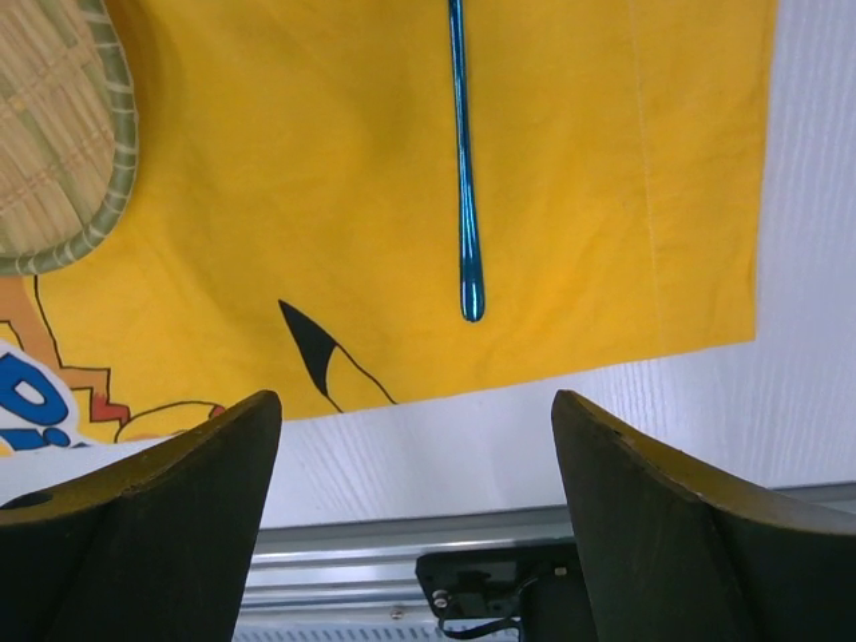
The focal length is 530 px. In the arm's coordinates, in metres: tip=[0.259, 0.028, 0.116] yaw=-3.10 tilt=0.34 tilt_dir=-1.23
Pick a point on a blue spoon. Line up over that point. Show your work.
Blue spoon: at (474, 300)
Going straight down, the gripper lands at: (441, 253)
Offset right in the picture ≈ 0.016 m
Offset up in the picture ≈ -0.023 m
Picture right, in the arm's axes = (cos(yaw), sin(yaw)) = (cos(-3.10), sin(-3.10)) = (-0.999, -0.042)
Picture up, in the arm's axes = (-sin(yaw), cos(yaw)) = (0.042, -0.999)
Move = offset right × picture right + offset up × picture up = 0.016 × (-0.999, -0.042) + (-0.023) × (0.042, -0.999) = (-0.017, 0.022) m
Target = tip + move = (0.259, 0.028) + (-0.017, 0.022) = (0.242, 0.050) m
Length of the move = √((-0.017)² + 0.022²) = 0.028 m
Lined up already (within 0.02 m)? 0.028 ≥ 0.02, so no
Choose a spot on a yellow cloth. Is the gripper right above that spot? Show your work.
Yellow cloth: at (298, 181)
Going straight down, the gripper lands at: (441, 253)
Offset right in the picture ≈ -0.062 m
Offset up in the picture ≈ 0.032 m
Picture right, in the arm's axes = (cos(yaw), sin(yaw)) = (cos(-3.10), sin(-3.10)) = (-0.999, -0.042)
Picture up, in the arm's axes = (-sin(yaw), cos(yaw)) = (0.042, -0.999)
Move = offset right × picture right + offset up × picture up = -0.062 × (-0.999, -0.042) + 0.032 × (0.042, -0.999) = (0.063, -0.029) m
Target = tip + move = (0.259, 0.028) + (0.063, -0.029) = (0.322, -0.001) m
Length of the move = √(0.063² + (-0.029)²) = 0.069 m
Lined up (within 0.02 m)? 0.069 ≥ 0.02, so no
